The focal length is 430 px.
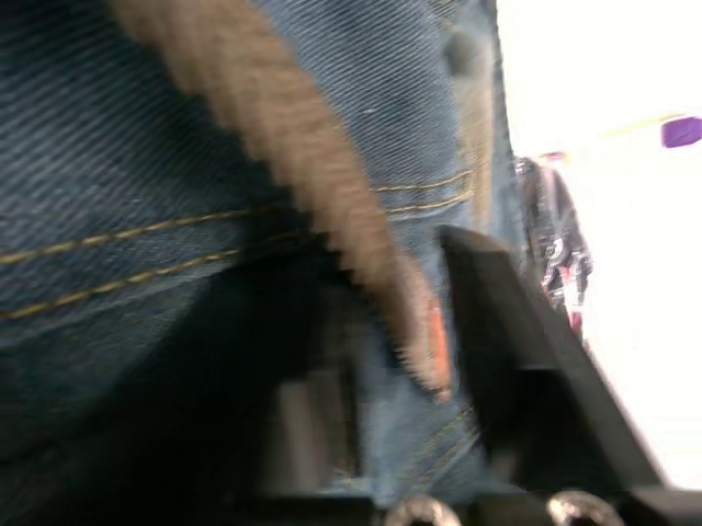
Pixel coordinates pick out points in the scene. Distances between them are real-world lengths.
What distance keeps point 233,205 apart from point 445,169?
0.07 meters

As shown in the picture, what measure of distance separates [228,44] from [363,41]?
0.097 feet

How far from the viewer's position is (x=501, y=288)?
2.75 inches

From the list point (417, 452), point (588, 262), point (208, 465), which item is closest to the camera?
point (208, 465)

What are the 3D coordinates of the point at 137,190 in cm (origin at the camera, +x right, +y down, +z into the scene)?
(-3.4, -1.1, 6.8)

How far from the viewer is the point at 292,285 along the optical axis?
0.08 meters

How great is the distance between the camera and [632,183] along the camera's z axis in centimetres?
46.5

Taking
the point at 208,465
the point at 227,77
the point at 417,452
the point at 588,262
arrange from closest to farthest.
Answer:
the point at 208,465, the point at 227,77, the point at 417,452, the point at 588,262

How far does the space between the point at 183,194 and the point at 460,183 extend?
0.285 feet

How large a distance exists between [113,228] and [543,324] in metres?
0.07

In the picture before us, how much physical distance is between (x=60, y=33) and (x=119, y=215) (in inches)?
1.15

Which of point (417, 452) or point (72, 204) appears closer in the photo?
point (72, 204)

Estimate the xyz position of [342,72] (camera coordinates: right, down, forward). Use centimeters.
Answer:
(-0.1, -3.9, 9.0)

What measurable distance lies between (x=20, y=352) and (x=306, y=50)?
7.4 cm

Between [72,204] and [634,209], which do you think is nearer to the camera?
[72,204]

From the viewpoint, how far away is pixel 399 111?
101mm

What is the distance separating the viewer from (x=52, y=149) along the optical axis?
0.06 metres

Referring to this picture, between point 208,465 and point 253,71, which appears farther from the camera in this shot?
point 253,71

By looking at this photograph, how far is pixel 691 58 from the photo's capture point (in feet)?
1.52

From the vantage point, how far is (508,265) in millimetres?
77

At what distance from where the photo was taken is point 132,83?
0.07 meters

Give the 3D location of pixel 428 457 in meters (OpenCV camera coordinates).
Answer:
(0.023, 0.057, 0.122)

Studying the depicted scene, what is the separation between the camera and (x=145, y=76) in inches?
2.77
